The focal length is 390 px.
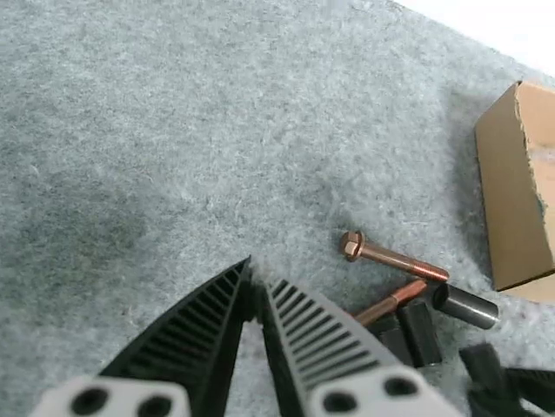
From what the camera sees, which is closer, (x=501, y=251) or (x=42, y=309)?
(x=42, y=309)

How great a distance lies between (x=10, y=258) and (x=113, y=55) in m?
0.16

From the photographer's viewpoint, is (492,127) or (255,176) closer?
(255,176)

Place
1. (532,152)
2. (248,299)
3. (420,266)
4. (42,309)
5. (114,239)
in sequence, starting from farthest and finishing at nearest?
(532,152) → (420,266) → (114,239) → (42,309) → (248,299)

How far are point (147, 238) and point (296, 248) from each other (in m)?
0.09

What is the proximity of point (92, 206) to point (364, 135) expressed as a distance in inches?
7.86

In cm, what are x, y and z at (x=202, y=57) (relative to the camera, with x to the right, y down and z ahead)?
(-5.8, -11.7, 30.5)

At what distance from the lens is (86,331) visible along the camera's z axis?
0.20 metres

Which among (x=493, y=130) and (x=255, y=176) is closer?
(x=255, y=176)

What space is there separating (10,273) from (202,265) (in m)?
0.10

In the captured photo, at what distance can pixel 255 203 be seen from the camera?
0.840 ft

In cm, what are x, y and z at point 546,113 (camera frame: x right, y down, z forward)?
(21.5, -7.6, 31.3)

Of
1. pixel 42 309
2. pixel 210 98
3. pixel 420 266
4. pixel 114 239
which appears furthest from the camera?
pixel 210 98

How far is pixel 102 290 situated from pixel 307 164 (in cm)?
15.4

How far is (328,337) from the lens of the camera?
3.62 inches

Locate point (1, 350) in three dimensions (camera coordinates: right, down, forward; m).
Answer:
(-0.134, 0.069, 0.189)

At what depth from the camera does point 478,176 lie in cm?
31.3

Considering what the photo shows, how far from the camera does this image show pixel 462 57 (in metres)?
0.38

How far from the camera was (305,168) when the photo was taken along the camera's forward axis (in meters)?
0.28

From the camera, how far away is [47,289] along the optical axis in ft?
0.68

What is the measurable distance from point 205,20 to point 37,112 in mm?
152

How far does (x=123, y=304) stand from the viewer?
0.692ft

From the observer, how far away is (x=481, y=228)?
0.949 feet
